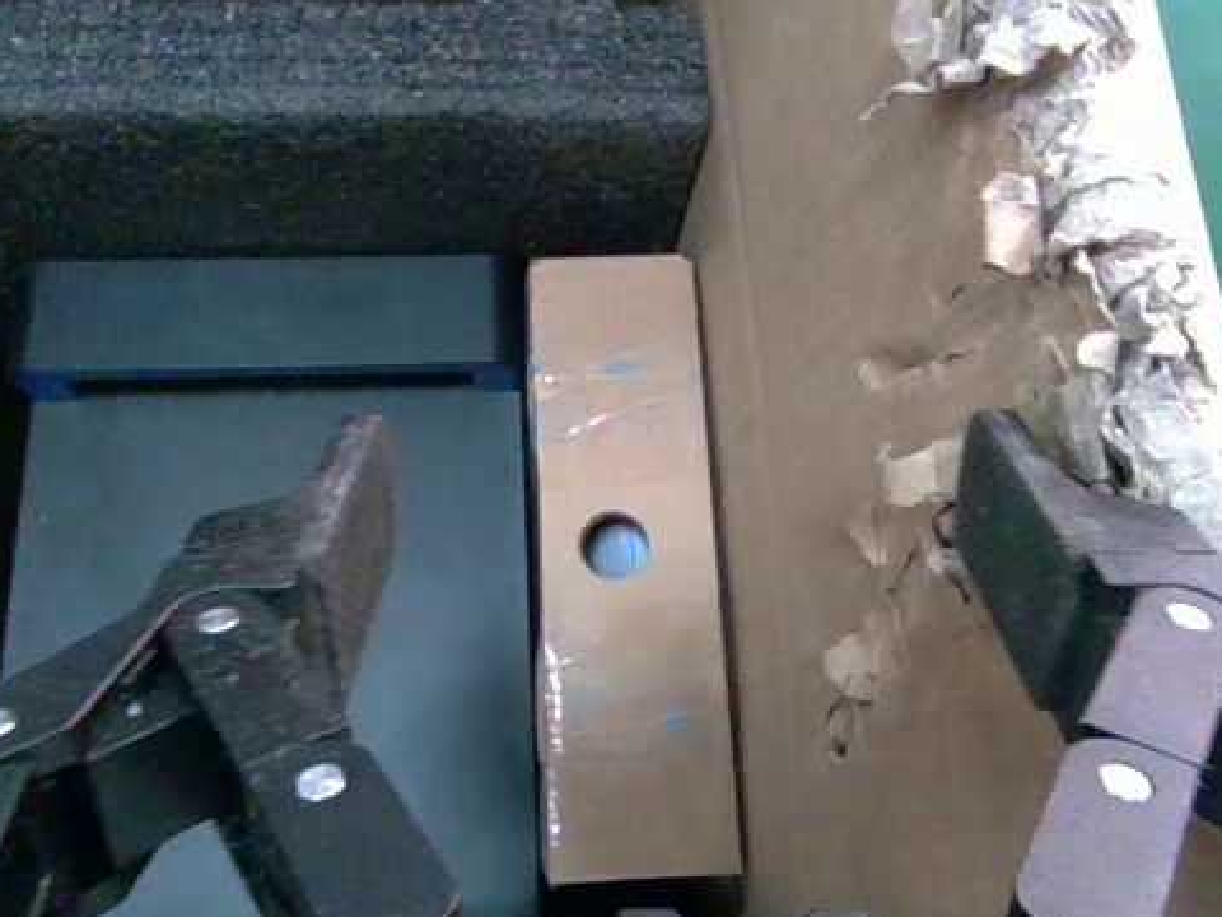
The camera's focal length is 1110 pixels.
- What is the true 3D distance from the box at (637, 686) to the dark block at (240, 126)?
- 19.5 cm.
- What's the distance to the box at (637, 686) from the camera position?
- 31.3 cm.
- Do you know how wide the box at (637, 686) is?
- 5.3 cm.
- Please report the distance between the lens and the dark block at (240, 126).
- 31.5 cm.
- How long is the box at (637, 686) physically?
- 18.0 cm.
